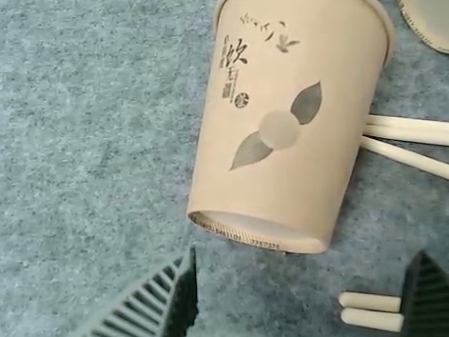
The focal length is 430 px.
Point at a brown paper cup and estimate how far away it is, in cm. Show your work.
Pixel: (305, 38)
Edge pixels: (208, 88), (362, 127)
Span in pixels = √((362 − 208)² + (127 − 88)²) = 159 px
True span ≈ 5.3 cm
Depth = focal length × true span / span in pixels = 430 × 5.3 / 159 = 14.3 cm
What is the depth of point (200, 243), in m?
0.165
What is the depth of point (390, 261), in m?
0.154
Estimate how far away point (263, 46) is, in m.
0.135
